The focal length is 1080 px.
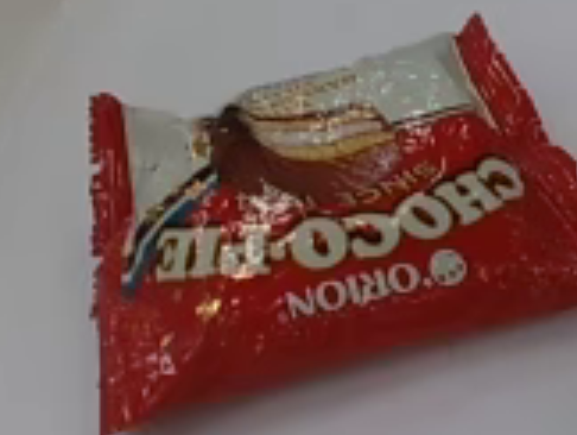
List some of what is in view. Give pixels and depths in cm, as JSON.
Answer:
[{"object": "red snack packet", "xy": [350, 237], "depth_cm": 22.6}]

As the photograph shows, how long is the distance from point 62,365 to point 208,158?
0.183 ft

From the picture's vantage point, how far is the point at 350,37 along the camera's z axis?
314 millimetres

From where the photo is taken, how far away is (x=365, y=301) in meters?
0.220

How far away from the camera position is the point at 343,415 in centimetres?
22.4

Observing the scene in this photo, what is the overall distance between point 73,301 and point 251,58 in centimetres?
9.6

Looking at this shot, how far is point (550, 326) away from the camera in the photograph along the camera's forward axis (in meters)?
0.233

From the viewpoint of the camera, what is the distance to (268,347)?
21.8cm

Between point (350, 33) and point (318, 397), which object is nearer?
point (318, 397)

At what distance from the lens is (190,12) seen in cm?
33.4

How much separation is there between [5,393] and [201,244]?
2.15 inches

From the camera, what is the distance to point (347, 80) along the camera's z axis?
26.4 centimetres

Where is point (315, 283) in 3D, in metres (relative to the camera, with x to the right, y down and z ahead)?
(0.005, 0.013, 0.221)

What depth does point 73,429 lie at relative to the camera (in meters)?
0.230

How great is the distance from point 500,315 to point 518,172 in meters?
0.034

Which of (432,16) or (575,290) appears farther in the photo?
(432,16)

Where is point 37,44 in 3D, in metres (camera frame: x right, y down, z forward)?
(-0.078, -0.054, 0.332)
